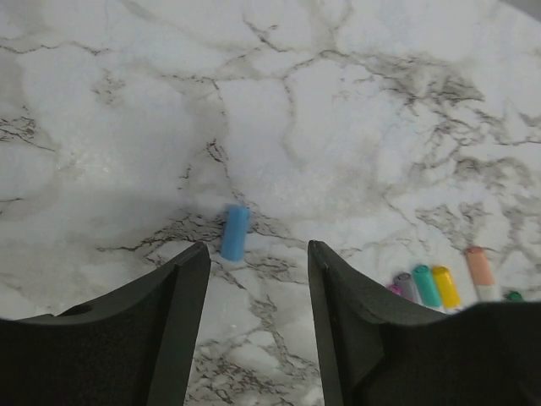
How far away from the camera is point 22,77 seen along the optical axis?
0.497 feet

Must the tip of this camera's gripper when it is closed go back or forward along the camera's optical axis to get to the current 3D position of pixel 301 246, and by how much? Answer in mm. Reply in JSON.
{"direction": "forward", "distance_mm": 60}

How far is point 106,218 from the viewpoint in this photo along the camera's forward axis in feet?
0.559

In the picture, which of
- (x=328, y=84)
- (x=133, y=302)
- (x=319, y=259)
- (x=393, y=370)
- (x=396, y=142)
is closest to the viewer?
(x=393, y=370)

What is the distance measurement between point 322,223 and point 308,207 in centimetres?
1.4

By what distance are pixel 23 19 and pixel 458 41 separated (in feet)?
0.849

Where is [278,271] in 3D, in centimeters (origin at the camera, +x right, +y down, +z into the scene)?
(0.3, 3.9, 20.6)

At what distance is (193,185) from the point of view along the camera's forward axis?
18.3 cm

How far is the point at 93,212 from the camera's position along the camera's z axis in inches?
6.62

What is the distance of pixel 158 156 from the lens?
175 mm

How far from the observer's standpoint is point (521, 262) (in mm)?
279

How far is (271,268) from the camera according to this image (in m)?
0.204

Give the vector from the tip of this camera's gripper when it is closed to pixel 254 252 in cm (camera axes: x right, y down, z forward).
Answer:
(-0.5, 0.8, 5.0)

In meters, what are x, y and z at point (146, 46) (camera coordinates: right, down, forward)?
(-0.064, -0.082, 0.167)

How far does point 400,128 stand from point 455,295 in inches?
5.06

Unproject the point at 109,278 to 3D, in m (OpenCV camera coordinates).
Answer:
(-0.087, 0.038, 0.174)

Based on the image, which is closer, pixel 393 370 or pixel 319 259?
pixel 393 370

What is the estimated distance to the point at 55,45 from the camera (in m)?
0.154

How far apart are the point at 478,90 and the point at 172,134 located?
0.723 feet

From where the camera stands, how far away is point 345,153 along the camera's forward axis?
0.211 metres

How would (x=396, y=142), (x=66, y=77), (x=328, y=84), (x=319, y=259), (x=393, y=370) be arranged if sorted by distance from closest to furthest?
(x=393, y=370) → (x=319, y=259) → (x=66, y=77) → (x=328, y=84) → (x=396, y=142)

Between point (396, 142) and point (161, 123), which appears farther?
point (396, 142)

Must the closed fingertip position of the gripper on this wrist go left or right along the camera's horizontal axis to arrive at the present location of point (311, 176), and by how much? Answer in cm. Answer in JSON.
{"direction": "right", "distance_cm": 3.1}

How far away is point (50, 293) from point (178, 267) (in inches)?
4.10

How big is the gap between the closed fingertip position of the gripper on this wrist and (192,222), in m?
0.053

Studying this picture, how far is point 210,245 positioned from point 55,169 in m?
0.086

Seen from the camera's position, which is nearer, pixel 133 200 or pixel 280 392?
pixel 133 200
